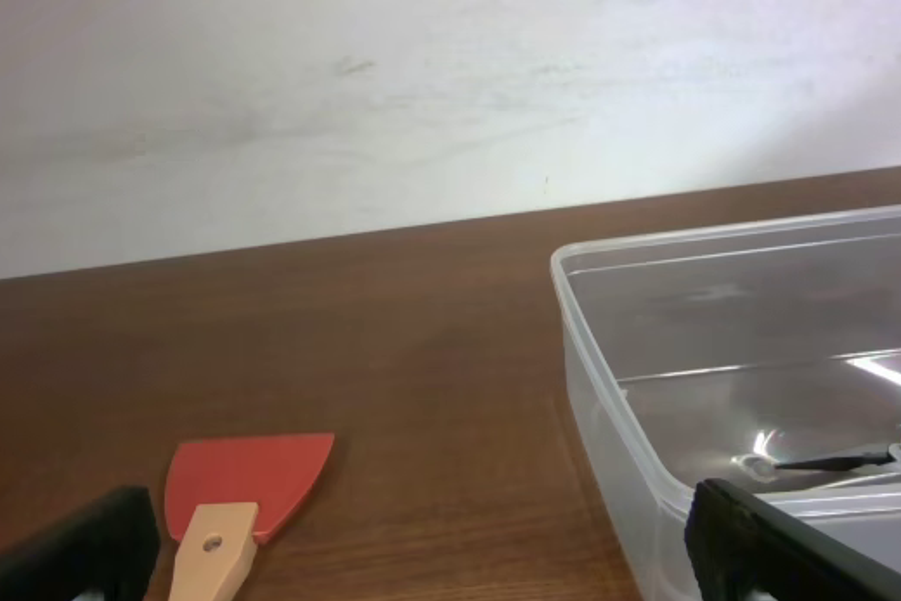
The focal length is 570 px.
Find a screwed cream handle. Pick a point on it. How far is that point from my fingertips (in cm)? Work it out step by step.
Where the fingertips would meet: at (421, 512), depth ≈ 9.5 cm
Screwed cream handle: at (219, 546), depth ≈ 27.7 cm
Forward = object depth - fingertip depth = 27.7 - 9.5 = 18.2 cm
Right of the fingertips ≈ -10.2 cm
Down from the fingertips ≈ 8.1 cm
Straight-line distance = √(forward² + right² + down²) = √(18.2² + (-10.2)² + 8.1²) = 22.4 cm
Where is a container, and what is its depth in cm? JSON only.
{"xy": [773, 336], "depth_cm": 35.1}
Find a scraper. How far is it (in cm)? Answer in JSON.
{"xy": [241, 478], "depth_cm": 31.3}
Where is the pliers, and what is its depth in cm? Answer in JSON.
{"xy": [900, 461], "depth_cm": 27.4}
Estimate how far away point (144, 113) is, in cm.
55.2
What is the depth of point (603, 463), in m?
0.270
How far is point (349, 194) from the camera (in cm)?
59.8
